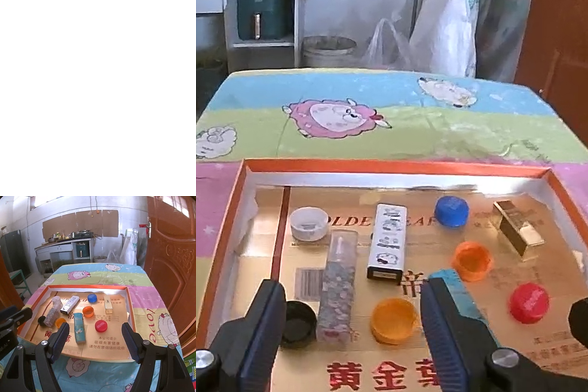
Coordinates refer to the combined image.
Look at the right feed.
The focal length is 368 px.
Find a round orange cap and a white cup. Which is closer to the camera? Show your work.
Round orange cap: at (394, 319), depth ~ 22.2 cm
White cup: at (309, 222), depth ~ 28.2 cm
Depths: 22.2 < 28.2
Answer: round orange cap
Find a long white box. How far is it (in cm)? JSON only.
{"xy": [388, 243], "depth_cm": 26.5}
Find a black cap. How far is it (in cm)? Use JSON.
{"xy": [298, 324], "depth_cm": 21.3}
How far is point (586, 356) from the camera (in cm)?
20.8
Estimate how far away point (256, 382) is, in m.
0.08
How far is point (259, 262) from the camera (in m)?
0.26
